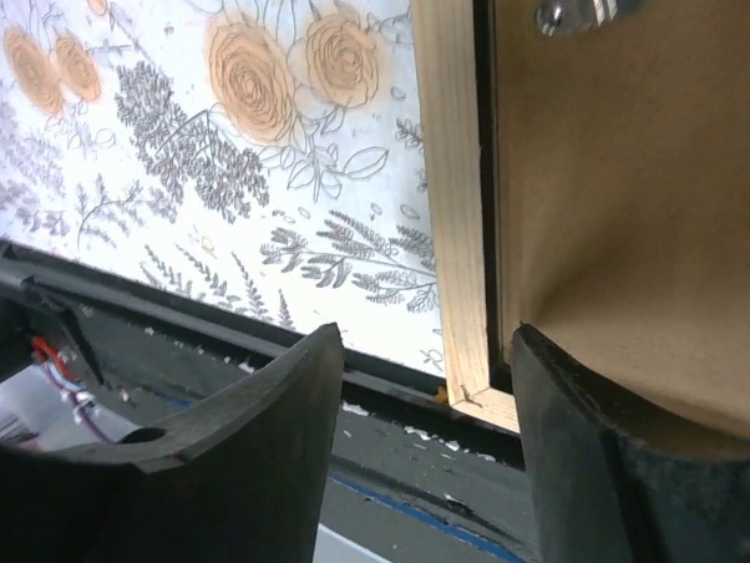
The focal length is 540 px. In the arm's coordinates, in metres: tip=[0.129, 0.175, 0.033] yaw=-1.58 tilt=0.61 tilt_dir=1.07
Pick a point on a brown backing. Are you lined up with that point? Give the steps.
Brown backing: at (725, 127)
Where the gripper would land if lowered straight down: (461, 298)
Offset right in the image ≈ 0.056 m
Offset up in the image ≈ 0.064 m
Image right, in the arm's axes = (cos(yaw), sin(yaw)) = (cos(-1.58), sin(-1.58)) = (-0.009, -1.000)
Image up, in the arm's axes = (-sin(yaw), cos(yaw)) = (1.000, -0.009)
Move = offset right × image right + offset up × image up = 0.056 × (-0.009, -1.000) + 0.064 × (1.000, -0.009) = (0.063, -0.057) m
New position = tip + move = (0.129, 0.175) + (0.063, -0.057) = (0.192, 0.118) m
Length of the move = √(0.063² + (-0.057)²) = 0.085 m
Lined up (within 0.02 m)? 0.085 ≥ 0.02, so no
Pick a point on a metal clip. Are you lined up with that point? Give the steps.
Metal clip: at (593, 3)
Where the gripper would land if lowered straight down: (461, 298)
Offset right in the image ≈ 0.027 m
Offset up in the image ≈ 0.083 m
Image right, in the arm's axes = (cos(yaw), sin(yaw)) = (cos(-1.58), sin(-1.58)) = (-0.009, -1.000)
Image up, in the arm's axes = (-sin(yaw), cos(yaw)) = (1.000, -0.009)
Move = offset right × image right + offset up × image up = 0.027 × (-0.009, -1.000) + 0.083 × (1.000, -0.009) = (0.083, -0.028) m
New position = tip + move = (0.129, 0.175) + (0.083, -0.028) = (0.212, 0.147) m
Length of the move = √(0.083² + (-0.028)²) = 0.088 m
Lined up (within 0.02 m)? 0.088 ≥ 0.02, so no
